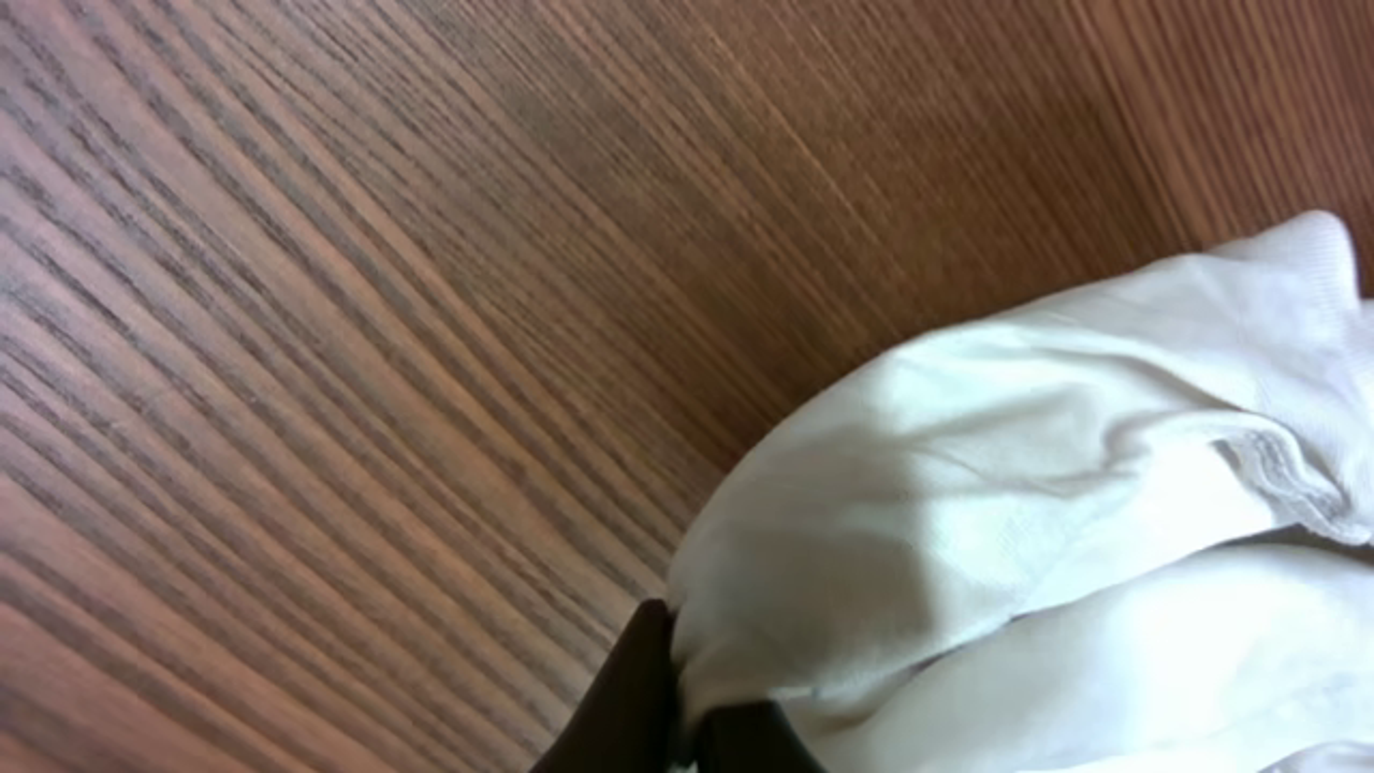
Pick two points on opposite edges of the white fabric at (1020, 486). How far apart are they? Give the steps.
True size ≈ 6.7 cm
Edges: (957, 327), (1070, 610)
Size in the image = √((1070 − 957)² + (610 − 327)²) = 305 px
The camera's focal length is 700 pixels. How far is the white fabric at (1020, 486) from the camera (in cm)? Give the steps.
Depth = focal length × true size / size in the image = 700 × 6.7 / 305 = 15.4 cm
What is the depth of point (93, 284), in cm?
11.2
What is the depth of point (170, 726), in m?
0.137
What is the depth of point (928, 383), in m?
0.140
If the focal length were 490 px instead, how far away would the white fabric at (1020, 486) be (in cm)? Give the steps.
Depth = focal length × true size / size in the image = 490 × 6.7 / 305 = 10.8 cm
